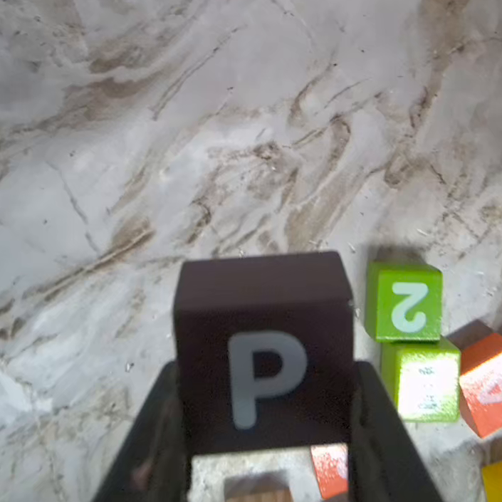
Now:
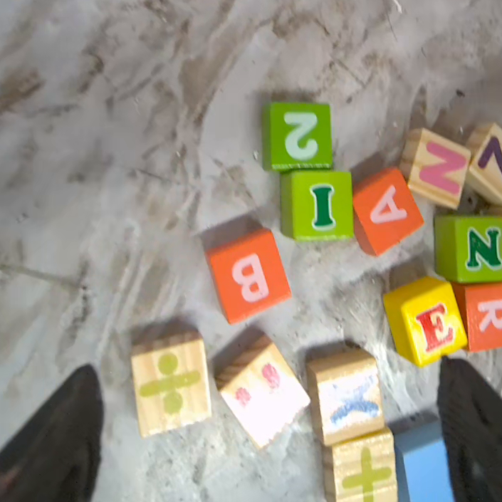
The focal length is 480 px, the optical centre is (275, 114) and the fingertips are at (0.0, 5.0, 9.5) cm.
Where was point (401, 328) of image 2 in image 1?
out of view
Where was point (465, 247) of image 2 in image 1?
out of view
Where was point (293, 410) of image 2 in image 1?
out of view
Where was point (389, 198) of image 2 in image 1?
[499, 378]
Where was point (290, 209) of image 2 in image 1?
[393, 384]
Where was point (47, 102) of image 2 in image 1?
[156, 253]
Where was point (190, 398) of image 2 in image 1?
out of view
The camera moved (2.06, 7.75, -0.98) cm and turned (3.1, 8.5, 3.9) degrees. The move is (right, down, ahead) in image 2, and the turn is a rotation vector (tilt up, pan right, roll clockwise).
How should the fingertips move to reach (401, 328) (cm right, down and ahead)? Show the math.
Same point in image 1: out of view, so can't triangulate
Depth by eye ≈ 22.6 cm
Right of the camera ≈ 5.9 cm
Down from the camera ≈ 9.4 cm
Offset = (right, down, depth) − fingertips = (5.9, 9.4, 22.6) − (0.0, 5.0, 9.5) = (5.9, 4.4, 13.1) cm
Between the fingers? no
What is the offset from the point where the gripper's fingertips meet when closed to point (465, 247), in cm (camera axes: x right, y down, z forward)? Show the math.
Same point in image 1: out of view, so can't triangulate
Depth by eye ≈ 23.3 cm
Right of the camera ≈ 9.2 cm
Down from the camera ≈ 6.0 cm
Offset = (right, down, depth) − fingertips = (9.2, 6.0, 23.3) − (0.0, 5.0, 9.5) = (9.2, 1.0, 13.8) cm
Between the fingers? no
